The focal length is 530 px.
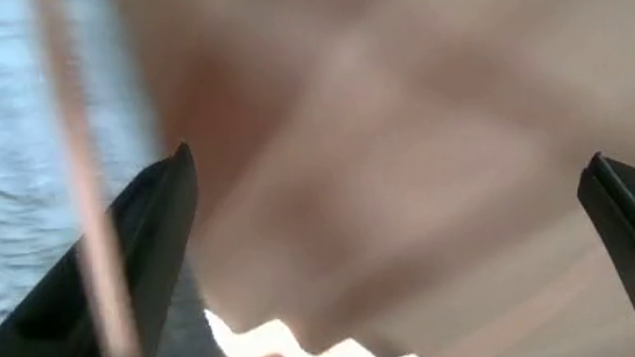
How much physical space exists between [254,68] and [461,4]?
0.183m

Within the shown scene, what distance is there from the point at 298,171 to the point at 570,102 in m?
0.297

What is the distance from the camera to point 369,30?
1.422ft

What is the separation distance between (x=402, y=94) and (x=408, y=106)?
0.068 ft

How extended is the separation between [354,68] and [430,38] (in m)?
0.071

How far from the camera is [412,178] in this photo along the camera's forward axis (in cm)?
62.6

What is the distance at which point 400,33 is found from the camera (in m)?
0.436

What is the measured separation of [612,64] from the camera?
0.454 metres

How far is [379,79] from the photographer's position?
483mm

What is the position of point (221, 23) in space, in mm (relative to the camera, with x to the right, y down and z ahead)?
(-75, -122, 429)

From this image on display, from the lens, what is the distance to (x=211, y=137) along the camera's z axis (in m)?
0.567

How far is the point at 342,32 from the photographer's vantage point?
0.436 meters

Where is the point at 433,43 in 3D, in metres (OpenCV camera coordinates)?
(0.097, -0.113, 0.443)

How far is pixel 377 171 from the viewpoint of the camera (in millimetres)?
617

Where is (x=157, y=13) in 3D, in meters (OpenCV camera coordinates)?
(-0.123, -0.127, 0.424)

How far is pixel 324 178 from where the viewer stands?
2.063ft
